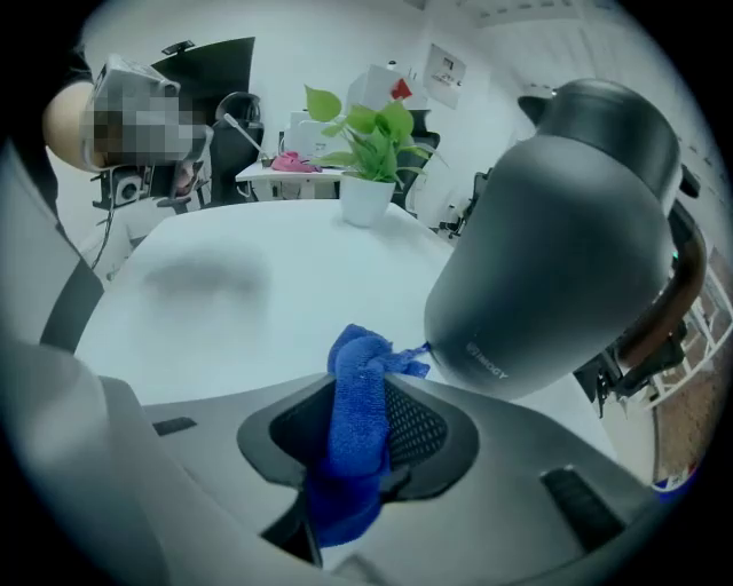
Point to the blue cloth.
357,430
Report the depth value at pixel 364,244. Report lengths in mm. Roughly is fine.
roughly 254 mm
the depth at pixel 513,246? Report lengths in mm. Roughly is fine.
roughly 67 mm
